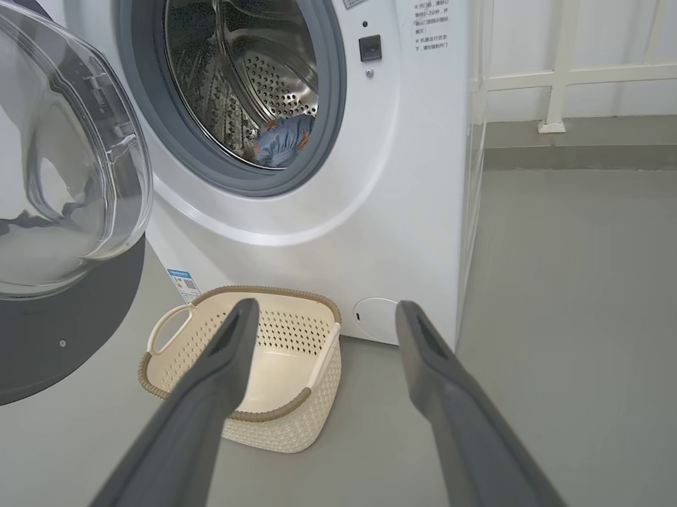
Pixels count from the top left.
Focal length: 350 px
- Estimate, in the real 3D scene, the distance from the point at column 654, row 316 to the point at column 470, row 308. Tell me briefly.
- Around 26.1 cm, point to point.
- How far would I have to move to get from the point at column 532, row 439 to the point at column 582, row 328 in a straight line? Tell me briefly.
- Looks like 21.2 cm.
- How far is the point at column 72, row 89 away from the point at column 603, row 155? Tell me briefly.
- Around 107.5 cm.
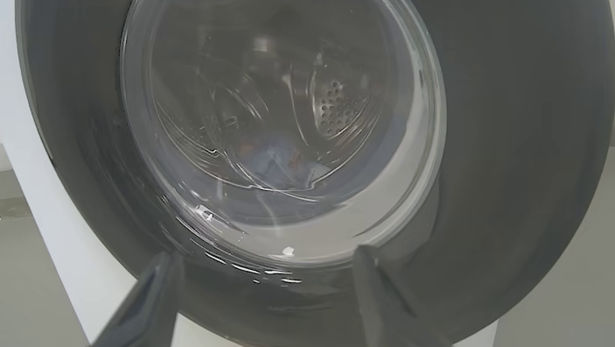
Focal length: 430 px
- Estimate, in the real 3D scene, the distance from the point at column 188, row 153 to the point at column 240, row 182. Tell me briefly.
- Around 6.7 cm, point to point.
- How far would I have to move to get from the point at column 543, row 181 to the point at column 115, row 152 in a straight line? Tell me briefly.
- Looks like 36.6 cm.
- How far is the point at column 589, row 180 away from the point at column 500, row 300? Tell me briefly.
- Around 11.1 cm.
